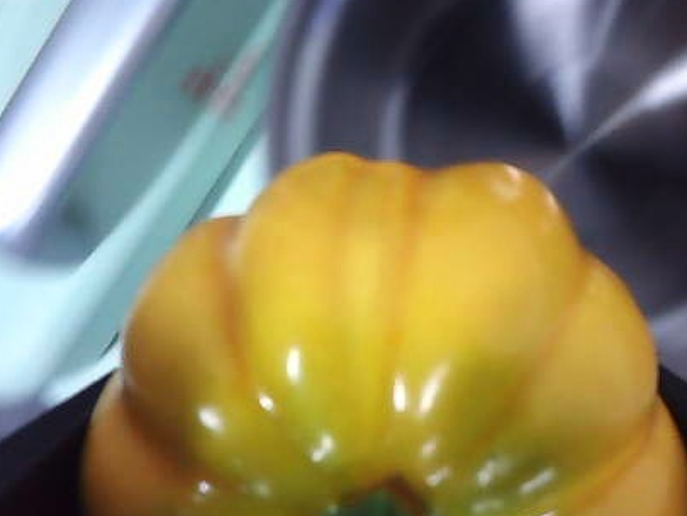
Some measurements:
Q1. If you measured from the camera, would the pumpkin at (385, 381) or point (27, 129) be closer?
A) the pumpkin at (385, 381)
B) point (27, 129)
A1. A

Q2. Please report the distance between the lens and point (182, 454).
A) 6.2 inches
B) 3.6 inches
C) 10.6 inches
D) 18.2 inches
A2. B

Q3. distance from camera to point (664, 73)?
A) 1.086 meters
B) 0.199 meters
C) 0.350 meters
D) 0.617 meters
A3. B

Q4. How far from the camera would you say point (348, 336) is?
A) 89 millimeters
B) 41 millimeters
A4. A

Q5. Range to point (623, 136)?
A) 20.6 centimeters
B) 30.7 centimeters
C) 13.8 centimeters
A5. A

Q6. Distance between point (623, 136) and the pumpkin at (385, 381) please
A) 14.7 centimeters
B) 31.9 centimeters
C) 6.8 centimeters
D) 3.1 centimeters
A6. A

